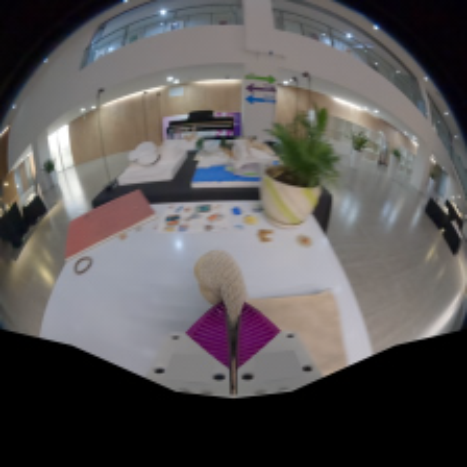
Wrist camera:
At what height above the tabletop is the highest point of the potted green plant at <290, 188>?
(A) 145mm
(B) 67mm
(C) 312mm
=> C
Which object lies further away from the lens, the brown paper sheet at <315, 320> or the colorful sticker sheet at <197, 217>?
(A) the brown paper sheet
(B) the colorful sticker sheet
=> B
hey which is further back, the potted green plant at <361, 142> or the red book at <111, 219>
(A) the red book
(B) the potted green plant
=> B
